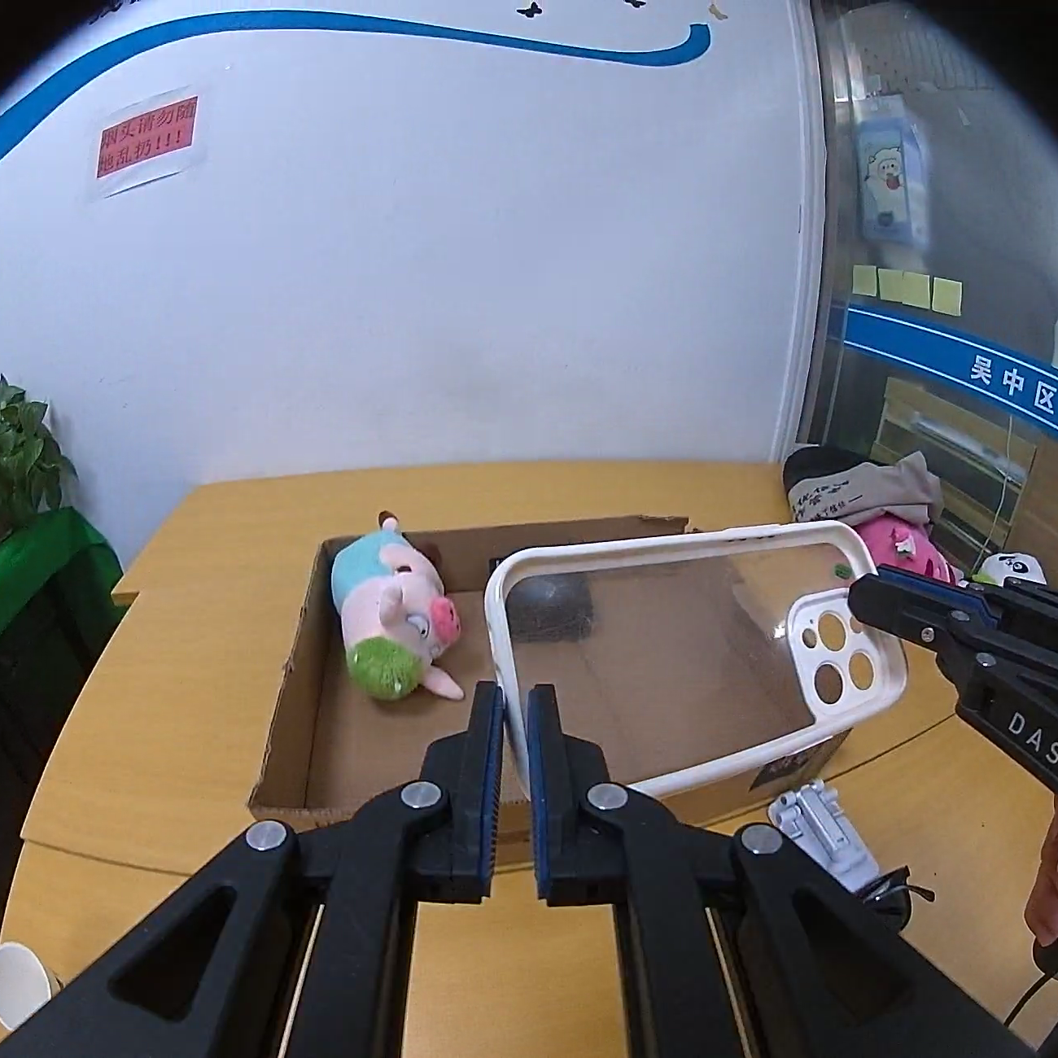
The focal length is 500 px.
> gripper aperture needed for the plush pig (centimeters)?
9.8 centimetres
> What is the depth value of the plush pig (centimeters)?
40.0 centimetres
